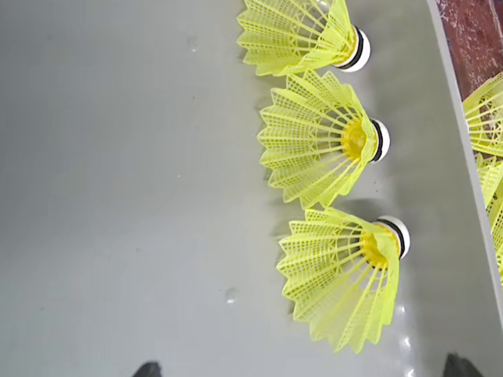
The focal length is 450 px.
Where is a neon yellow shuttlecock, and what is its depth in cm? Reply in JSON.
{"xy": [343, 254], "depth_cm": 24.1}
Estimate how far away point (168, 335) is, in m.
0.196
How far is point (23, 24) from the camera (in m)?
0.184
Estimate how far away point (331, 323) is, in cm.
22.6
